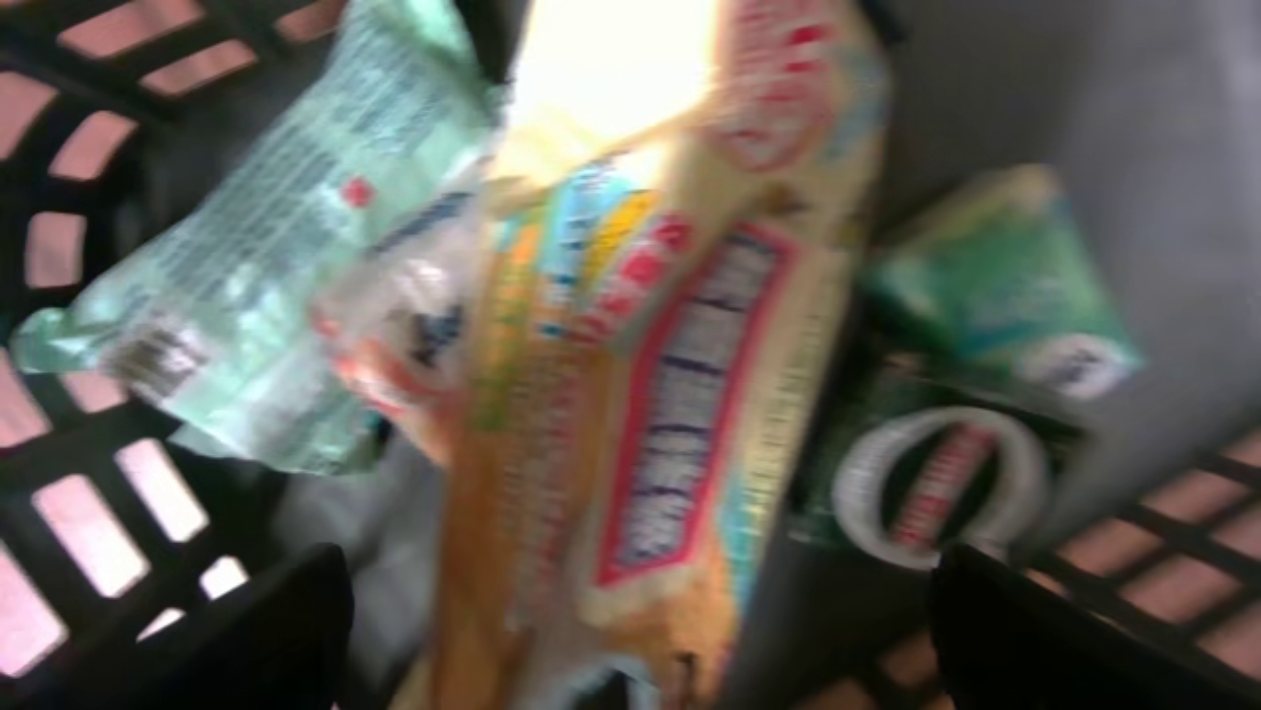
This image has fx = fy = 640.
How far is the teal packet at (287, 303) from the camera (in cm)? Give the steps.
Actual size ≈ 10.0 cm
Endpoints: (173, 415), (495, 101)
Size in the image = √((495 - 173)² + (415 - 101)²) = 450 px
Distance from the camera = focal length × actual size / size in the image = 640 × 10.0 / 450 = 14.2 cm
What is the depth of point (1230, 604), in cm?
18.1
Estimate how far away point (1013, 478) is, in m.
0.181
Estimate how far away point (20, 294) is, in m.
0.132
